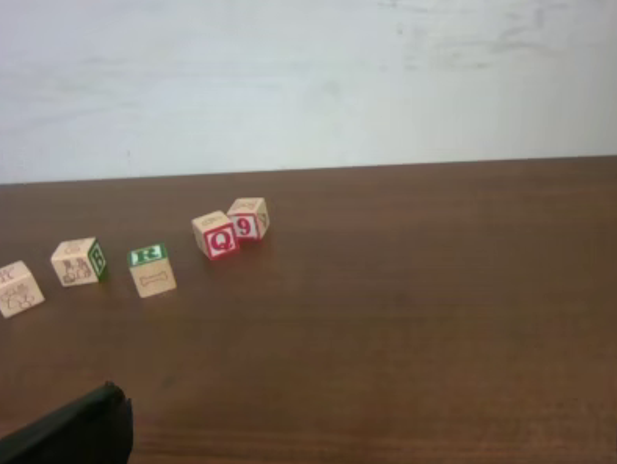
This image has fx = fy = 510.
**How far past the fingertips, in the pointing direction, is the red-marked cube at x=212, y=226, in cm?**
34

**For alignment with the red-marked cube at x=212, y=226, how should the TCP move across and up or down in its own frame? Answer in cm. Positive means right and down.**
-15, 12

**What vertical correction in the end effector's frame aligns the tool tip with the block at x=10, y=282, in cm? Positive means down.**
14

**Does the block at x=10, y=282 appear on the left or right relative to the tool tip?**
left

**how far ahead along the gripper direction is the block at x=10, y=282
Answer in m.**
0.27

